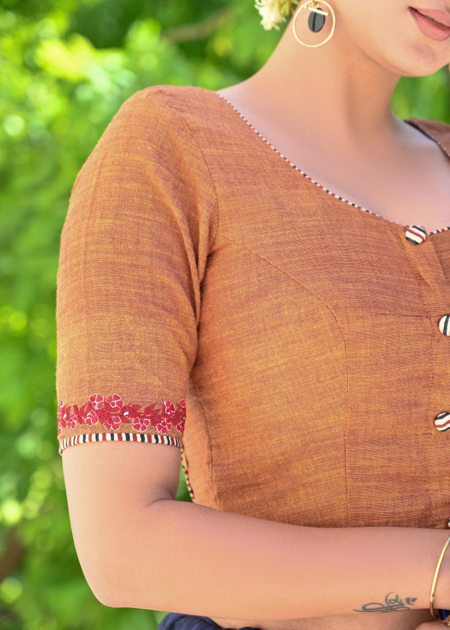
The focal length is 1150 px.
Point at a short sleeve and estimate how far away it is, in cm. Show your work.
Position in the image: (134, 277)
Edge pixels: (114, 438), (157, 88)
Size in pixels = √((157 - 114)² + (438 - 88)²) = 353 px
Physical size ≈ 26.5 cm
Depth = focal length × physical size / size in pixels = 1150 × 26.5 / 353 = 86.3 cm
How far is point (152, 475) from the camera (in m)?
0.837
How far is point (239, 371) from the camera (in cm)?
90.2
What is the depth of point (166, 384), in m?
0.851
